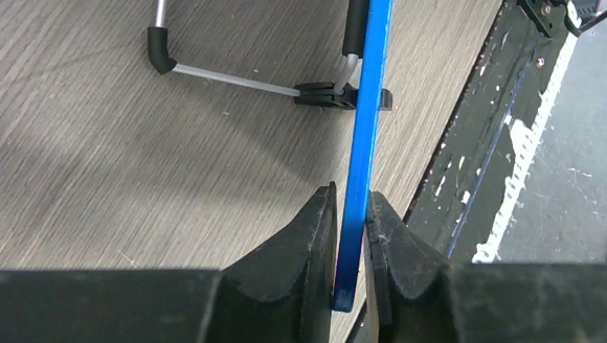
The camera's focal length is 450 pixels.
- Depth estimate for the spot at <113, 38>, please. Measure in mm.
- 256 mm
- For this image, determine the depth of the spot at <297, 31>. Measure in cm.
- 31 cm
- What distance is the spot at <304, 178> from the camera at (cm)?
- 33 cm
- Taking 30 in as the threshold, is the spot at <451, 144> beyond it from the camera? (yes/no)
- no
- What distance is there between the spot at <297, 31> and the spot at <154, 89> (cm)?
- 10 cm
